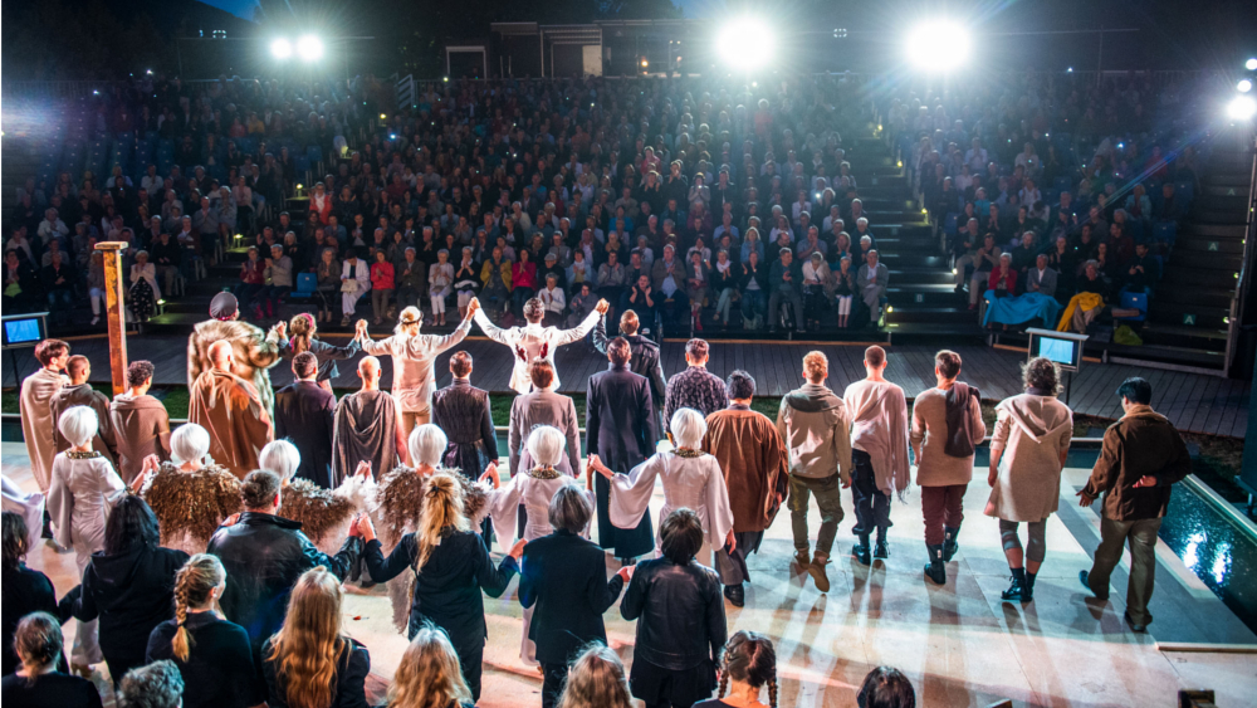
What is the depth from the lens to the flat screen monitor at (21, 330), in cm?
773.4
